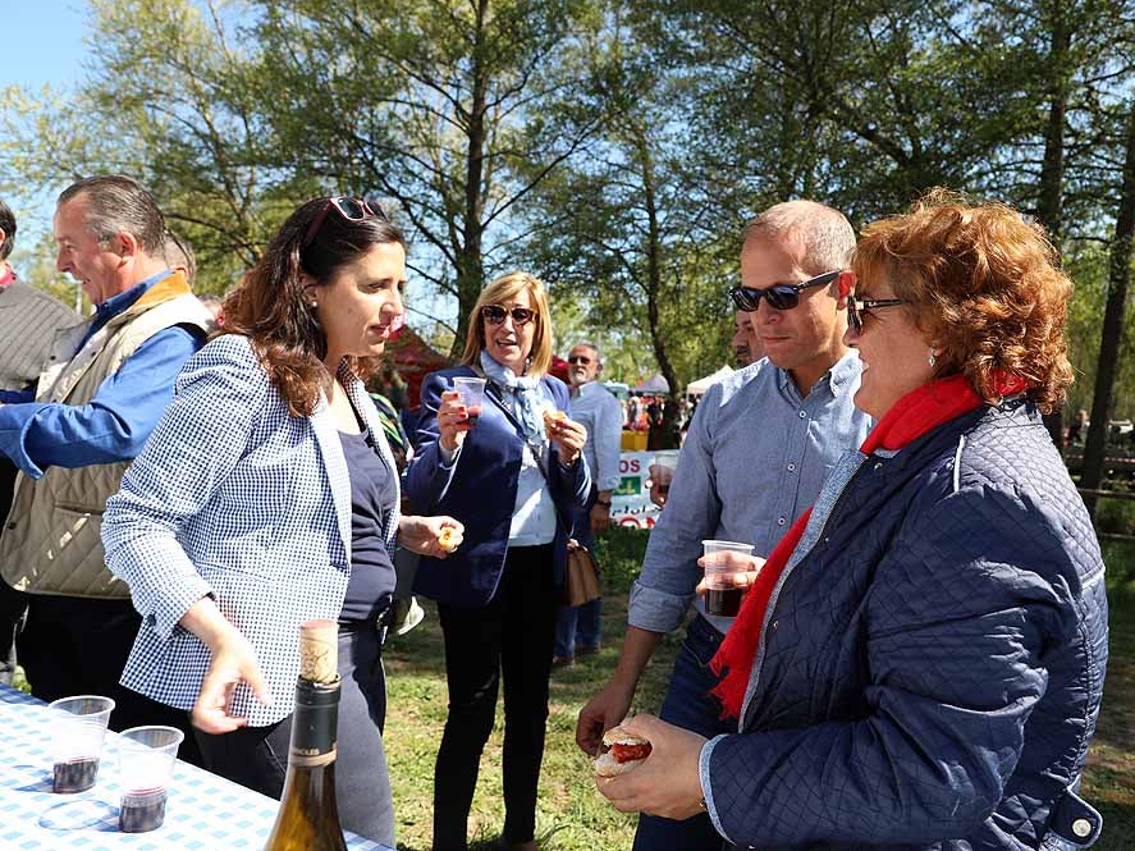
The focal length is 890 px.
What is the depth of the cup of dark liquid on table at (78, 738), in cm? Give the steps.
Opposite edges: (79, 696), (82, 792)
True span ≈ 17.2 cm
Apparent span = √((82 - 79)² + (792 - 696)²) = 96 px
Depth = focal length · true span / apparent span = 890 · 17.2 / 96 = 159.5 cm
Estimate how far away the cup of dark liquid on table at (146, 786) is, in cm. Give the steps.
Opposite edges: (149, 726), (149, 832)
True span ≈ 17.8 cm
Apparent span = 832 - 726 = 106 px
Depth = focal length · true span / apparent span = 890 · 17.8 / 106 = 149.5 cm
